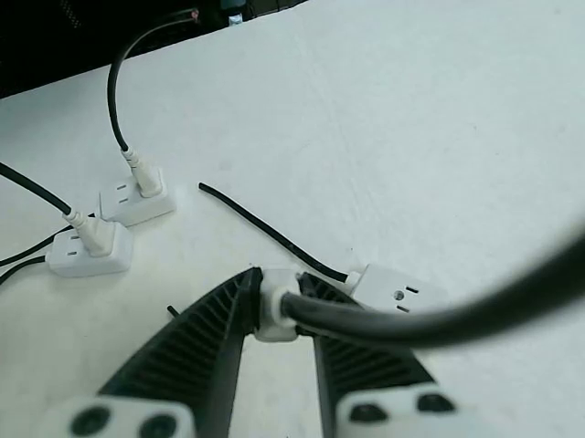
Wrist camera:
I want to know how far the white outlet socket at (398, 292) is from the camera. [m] Around 0.223 m.
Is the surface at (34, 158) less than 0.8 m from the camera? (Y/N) Y
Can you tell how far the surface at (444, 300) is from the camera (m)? Approximately 0.216 m.
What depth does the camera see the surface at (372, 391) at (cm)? 8.0 cm or so.
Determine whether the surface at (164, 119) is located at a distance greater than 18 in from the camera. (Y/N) N
